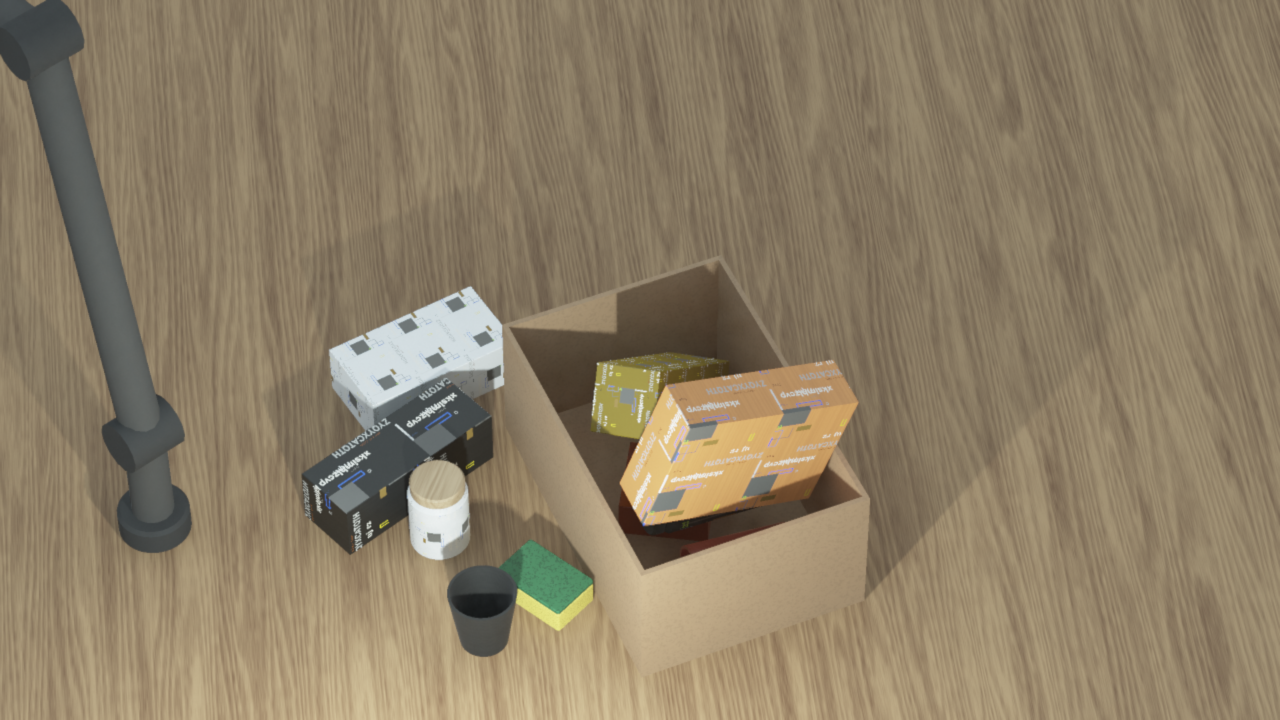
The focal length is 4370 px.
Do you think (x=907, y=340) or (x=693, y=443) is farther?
(x=907, y=340)

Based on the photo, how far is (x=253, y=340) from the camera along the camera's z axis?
493.3 centimetres

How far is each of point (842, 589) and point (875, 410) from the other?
287mm

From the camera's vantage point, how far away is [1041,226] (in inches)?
198.76

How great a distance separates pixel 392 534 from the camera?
474.4 cm

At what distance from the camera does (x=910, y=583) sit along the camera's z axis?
15.409ft

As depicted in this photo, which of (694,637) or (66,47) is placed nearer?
(66,47)

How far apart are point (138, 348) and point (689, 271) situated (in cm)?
62.6

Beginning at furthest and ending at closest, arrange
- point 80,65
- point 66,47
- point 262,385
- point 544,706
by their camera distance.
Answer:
point 80,65 → point 262,385 → point 544,706 → point 66,47

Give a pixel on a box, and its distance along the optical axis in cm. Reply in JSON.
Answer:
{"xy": [420, 357], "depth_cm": 483.0}

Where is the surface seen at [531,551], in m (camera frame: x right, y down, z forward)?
(-0.116, 0.205, 4.683)

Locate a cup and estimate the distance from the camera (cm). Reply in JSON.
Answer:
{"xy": [482, 608], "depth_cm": 465.2}

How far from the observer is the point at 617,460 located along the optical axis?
4.81 metres

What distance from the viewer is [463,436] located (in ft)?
15.57

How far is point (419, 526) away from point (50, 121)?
642 mm

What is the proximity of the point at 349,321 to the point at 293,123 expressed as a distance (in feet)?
1.07

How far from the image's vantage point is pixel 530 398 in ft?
15.41

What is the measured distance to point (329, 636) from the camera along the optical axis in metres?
4.65

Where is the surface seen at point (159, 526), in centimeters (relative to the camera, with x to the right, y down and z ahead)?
(-51.8, 17.9, 470.7)
